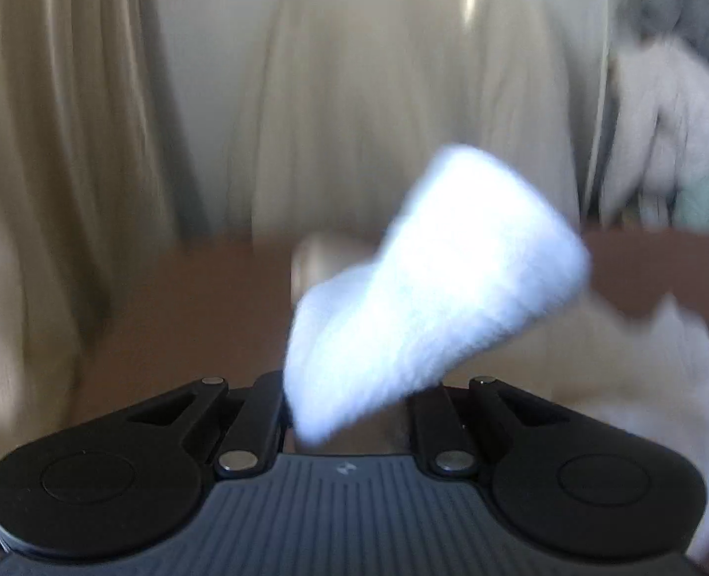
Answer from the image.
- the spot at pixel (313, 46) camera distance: 75.3 cm
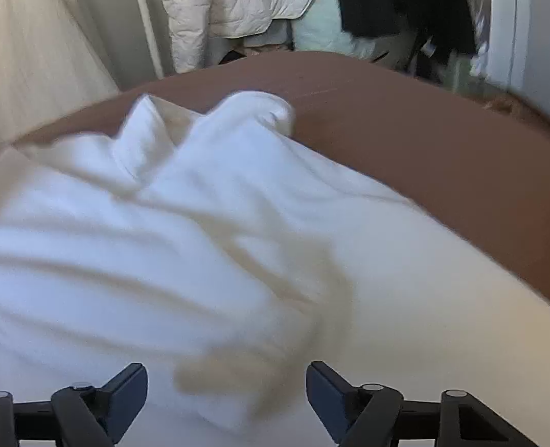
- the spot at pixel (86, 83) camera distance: 75.5 cm
